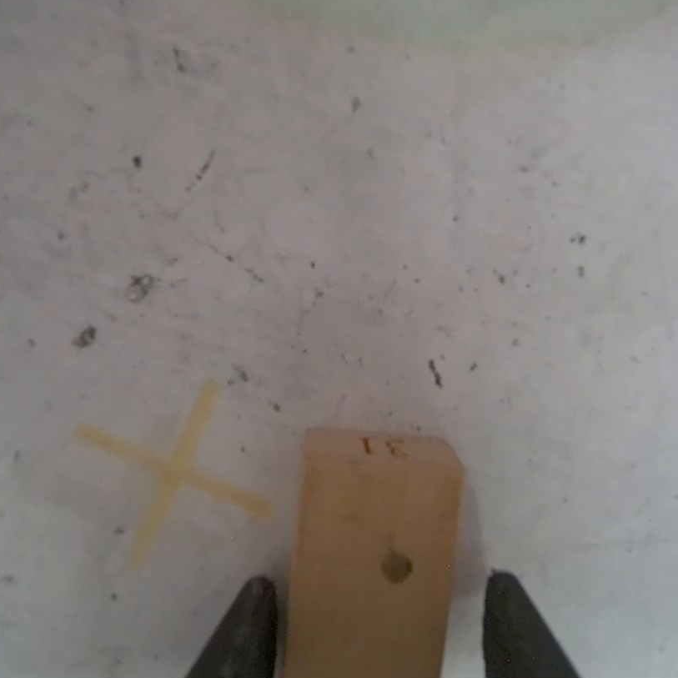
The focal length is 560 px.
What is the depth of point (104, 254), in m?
0.091
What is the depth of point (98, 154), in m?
0.089
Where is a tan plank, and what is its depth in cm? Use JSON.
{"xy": [379, 503], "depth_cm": 8.5}
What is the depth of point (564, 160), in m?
0.097
